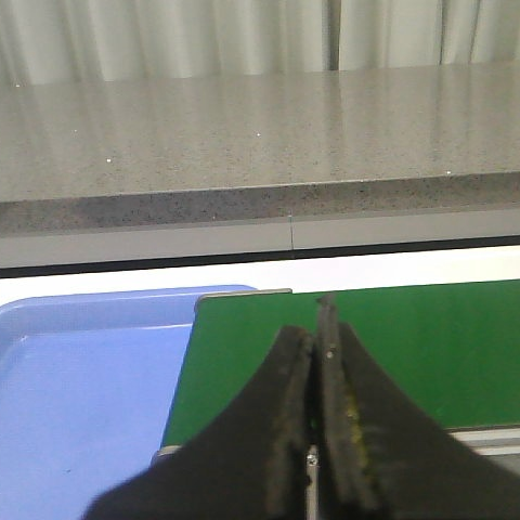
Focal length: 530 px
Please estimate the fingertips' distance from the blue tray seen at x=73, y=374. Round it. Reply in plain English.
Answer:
0.40 m in a straight line.
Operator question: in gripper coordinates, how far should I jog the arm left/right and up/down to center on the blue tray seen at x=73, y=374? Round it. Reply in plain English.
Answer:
It's 0.20 m left and 0.19 m down.
